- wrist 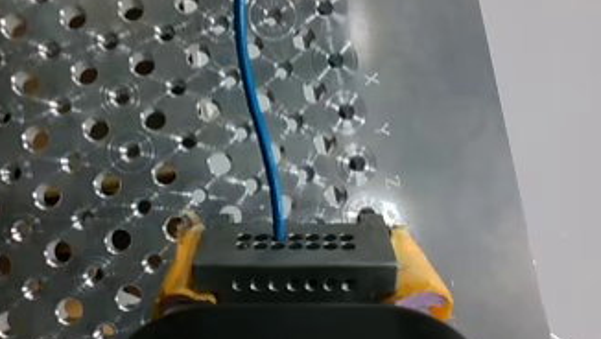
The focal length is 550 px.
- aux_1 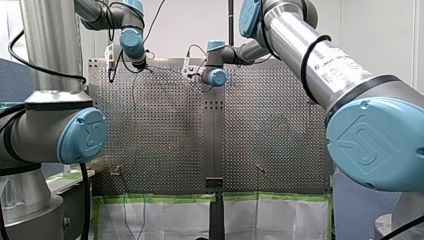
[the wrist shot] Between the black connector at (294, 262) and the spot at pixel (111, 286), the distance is five inches.
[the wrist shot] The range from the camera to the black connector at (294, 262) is four inches.
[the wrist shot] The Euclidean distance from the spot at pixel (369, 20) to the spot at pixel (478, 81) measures two inches.
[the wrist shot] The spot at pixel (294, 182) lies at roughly eight inches from the camera.
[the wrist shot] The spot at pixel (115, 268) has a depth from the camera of eight inches.
